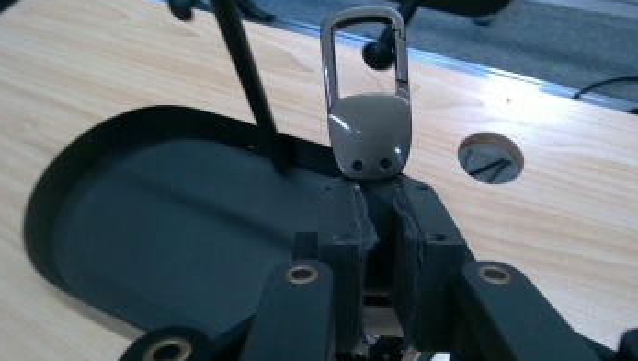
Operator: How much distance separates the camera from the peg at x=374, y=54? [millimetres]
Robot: 102
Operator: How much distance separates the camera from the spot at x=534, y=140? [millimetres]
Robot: 305
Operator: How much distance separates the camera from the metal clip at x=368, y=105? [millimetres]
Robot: 115
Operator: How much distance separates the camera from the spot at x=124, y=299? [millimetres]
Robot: 268
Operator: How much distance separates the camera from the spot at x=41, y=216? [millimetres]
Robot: 292
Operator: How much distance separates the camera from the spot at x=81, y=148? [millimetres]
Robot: 315
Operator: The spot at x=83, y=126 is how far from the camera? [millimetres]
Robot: 364
